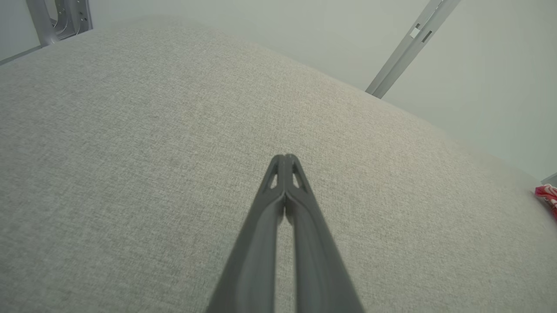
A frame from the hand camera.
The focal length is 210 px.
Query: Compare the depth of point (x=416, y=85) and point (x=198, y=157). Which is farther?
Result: Point (x=416, y=85).
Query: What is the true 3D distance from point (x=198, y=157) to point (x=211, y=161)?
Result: Approx. 1.1 centimeters.
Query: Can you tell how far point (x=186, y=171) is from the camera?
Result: Approx. 16.9 centimeters.
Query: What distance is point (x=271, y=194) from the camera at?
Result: Approx. 7.8 centimeters.
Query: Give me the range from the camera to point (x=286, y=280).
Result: Approx. 14.6 centimeters.
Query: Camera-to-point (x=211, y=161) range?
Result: Approx. 18.2 centimeters.
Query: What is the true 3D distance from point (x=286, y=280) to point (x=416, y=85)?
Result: Approx. 81.4 centimeters.
